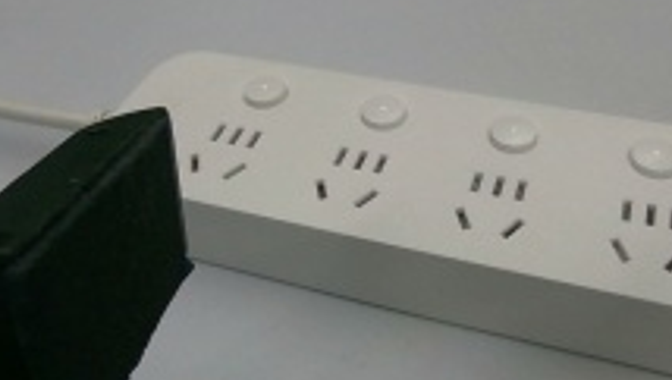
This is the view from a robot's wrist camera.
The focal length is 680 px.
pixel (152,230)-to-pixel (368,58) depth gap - 20.6 centimetres
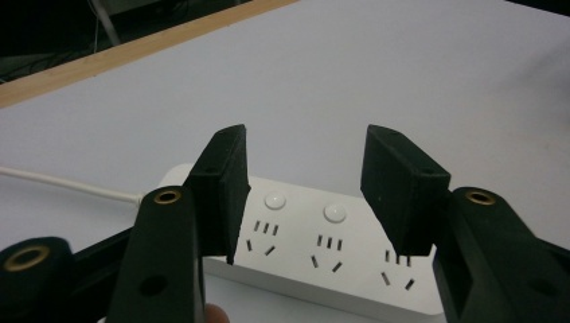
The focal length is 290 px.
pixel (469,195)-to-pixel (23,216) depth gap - 16.6 centimetres
